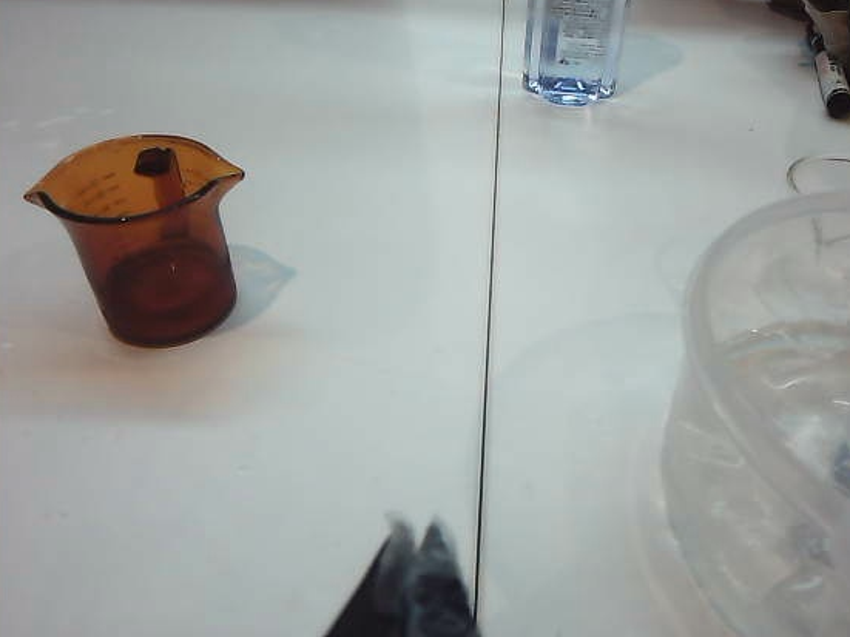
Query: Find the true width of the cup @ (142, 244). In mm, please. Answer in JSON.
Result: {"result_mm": 65}
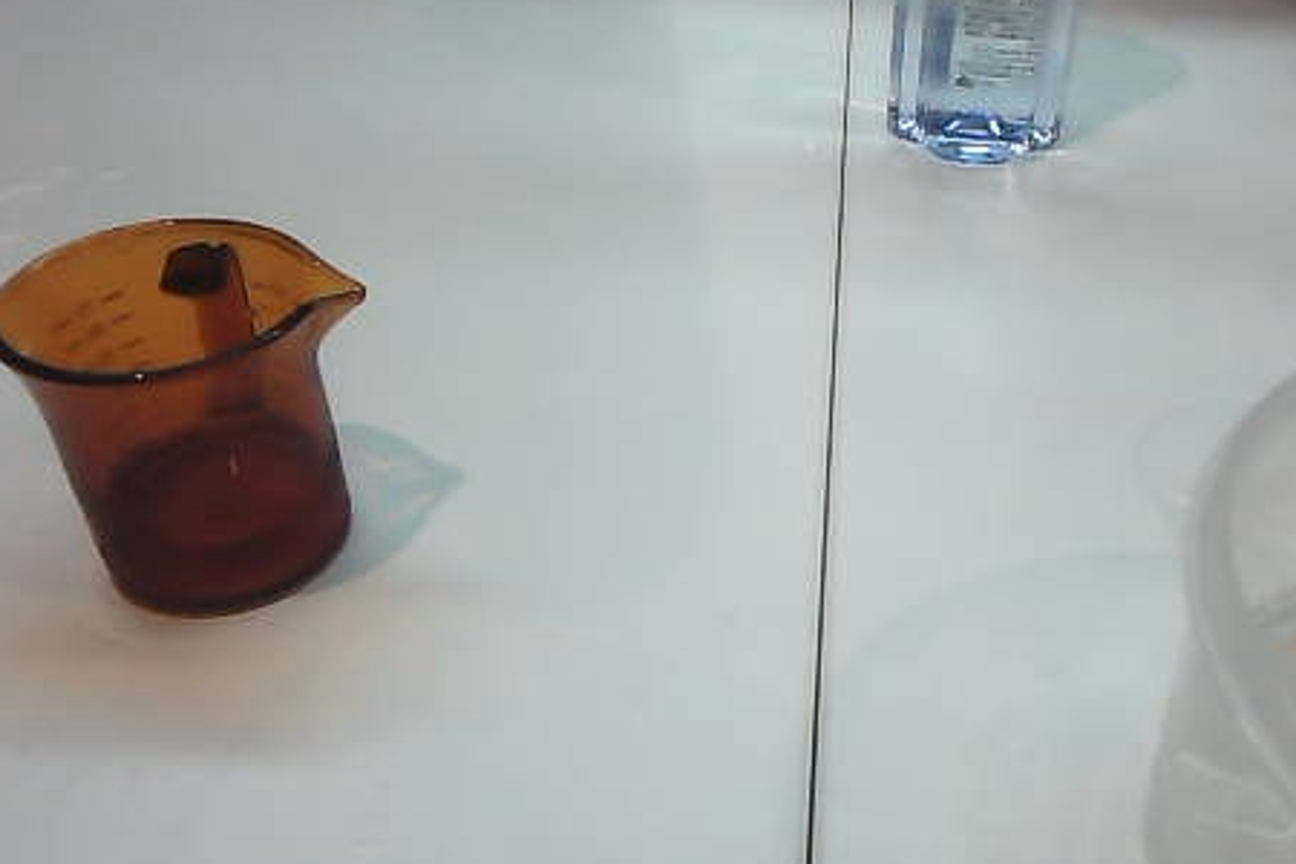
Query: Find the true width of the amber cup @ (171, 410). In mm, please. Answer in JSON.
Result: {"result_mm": 65}
